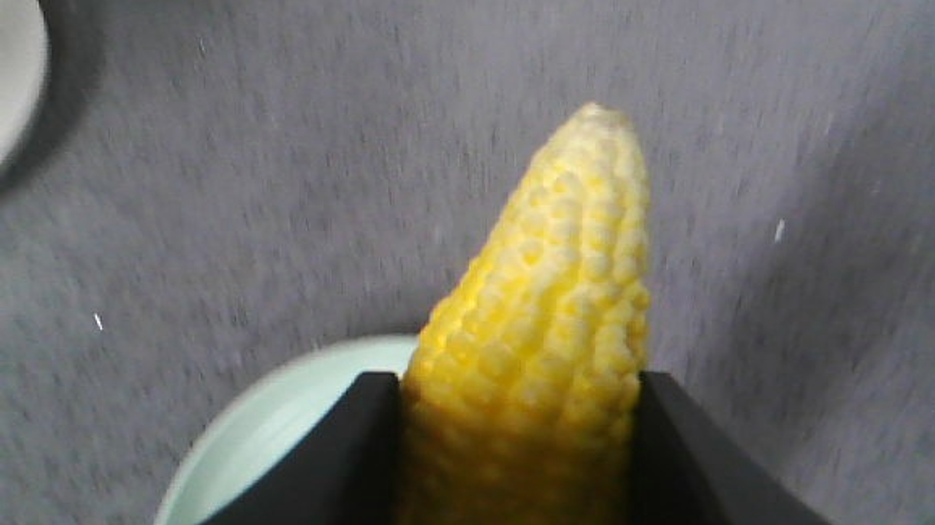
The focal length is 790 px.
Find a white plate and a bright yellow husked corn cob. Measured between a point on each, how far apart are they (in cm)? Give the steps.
White plate: pixel (270, 417), depth ≈ 34.8 cm
Bright yellow husked corn cob: pixel (520, 382), depth ≈ 10.4 cm
Offset in the image plane ≈ 12.5 cm
Depth offset = 34.8 - 10.4 = 24.4 cm
Straight-line distance = sqrt(offset in the image plane^2 + depth offset^2) = sqrt(12.5^2 + 24.4^2) = 27.4 cm
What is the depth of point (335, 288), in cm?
38.4
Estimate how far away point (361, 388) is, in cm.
10.7
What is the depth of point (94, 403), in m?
0.373
